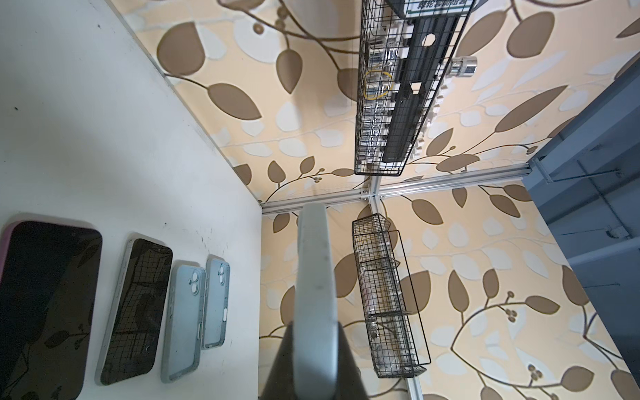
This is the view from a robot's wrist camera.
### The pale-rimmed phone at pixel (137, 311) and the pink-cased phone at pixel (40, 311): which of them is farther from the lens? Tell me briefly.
It's the pale-rimmed phone.

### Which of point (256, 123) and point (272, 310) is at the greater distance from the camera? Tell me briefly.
Point (272, 310).

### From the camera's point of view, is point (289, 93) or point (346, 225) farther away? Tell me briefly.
Point (346, 225) is more distant.

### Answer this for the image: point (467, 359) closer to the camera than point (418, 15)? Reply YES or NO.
NO.

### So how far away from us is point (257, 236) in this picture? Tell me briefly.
Somewhere near 74.1 cm.

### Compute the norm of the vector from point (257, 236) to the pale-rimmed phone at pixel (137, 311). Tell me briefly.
Around 46.9 cm, point to point.

